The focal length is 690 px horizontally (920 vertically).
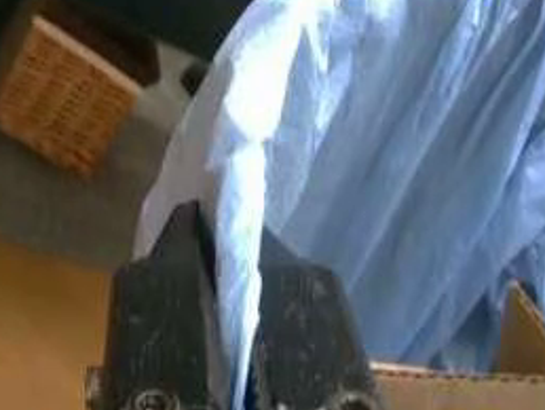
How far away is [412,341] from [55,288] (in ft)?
3.307

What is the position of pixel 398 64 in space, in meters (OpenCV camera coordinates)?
(0.031, -0.027, 0.182)

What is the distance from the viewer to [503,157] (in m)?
0.209

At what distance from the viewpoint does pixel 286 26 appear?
0.453 ft

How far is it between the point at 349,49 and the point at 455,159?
0.059 m

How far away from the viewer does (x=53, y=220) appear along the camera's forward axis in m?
1.156

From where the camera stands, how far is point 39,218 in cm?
113.8

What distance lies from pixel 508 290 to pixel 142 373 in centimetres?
16.2

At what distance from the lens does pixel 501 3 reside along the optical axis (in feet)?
0.615

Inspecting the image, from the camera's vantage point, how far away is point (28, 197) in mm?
1115

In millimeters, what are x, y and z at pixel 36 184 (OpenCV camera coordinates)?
(-401, -27, 1117)

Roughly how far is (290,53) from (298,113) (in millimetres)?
17

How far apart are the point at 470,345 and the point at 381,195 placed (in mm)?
61

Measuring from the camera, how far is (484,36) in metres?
0.190

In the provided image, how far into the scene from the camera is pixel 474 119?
0.205 m

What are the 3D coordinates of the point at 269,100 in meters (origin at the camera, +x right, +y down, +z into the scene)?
(-0.001, -0.014, 0.126)

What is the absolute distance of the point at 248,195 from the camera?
11.5cm

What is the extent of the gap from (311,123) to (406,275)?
3.12 inches
